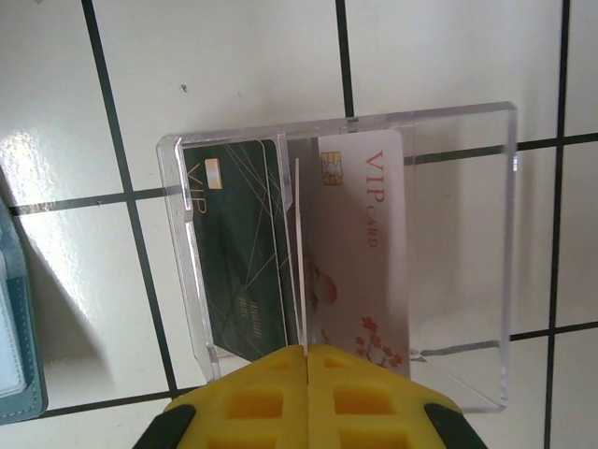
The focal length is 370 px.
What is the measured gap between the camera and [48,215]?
0.521ft

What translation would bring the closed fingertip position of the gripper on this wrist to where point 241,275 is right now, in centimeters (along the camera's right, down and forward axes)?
(-2.2, -1.8, 3.6)

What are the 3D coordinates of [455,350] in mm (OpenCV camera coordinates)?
(82, 64, 193)

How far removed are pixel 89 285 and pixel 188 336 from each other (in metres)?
0.051

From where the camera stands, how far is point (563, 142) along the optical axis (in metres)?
0.174

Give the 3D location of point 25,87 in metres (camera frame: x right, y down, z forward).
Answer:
(-0.110, -0.057, 0.147)

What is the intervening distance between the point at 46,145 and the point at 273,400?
14.7 centimetres

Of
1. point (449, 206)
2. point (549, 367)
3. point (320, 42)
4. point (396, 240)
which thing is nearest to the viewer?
point (396, 240)

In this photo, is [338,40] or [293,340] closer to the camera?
[293,340]

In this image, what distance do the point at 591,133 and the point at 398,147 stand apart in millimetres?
132

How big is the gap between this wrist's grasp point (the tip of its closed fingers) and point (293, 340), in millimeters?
28

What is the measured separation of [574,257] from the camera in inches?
7.39

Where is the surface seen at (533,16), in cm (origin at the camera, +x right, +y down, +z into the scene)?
(10.3, -9.3, 16.0)

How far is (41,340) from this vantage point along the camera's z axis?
0.171 meters

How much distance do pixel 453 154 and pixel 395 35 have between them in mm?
59

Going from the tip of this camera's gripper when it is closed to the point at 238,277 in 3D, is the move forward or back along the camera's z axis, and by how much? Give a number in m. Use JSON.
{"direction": "forward", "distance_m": 0.037}

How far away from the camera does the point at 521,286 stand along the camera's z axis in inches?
7.42

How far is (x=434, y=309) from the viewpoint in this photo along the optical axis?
0.186 m

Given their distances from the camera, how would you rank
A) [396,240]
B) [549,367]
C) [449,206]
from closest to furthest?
[396,240] → [449,206] → [549,367]

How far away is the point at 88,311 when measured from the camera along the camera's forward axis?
0.170m

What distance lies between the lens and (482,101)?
166mm

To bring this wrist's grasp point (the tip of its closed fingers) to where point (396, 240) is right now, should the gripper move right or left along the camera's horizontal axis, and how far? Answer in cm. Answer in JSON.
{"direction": "right", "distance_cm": 2.8}

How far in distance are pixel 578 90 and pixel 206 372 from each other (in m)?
0.220

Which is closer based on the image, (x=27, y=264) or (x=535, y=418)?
(x=27, y=264)

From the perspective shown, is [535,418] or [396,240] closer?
[396,240]

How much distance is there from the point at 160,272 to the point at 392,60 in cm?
14.0

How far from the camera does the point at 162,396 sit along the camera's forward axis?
7.20 inches
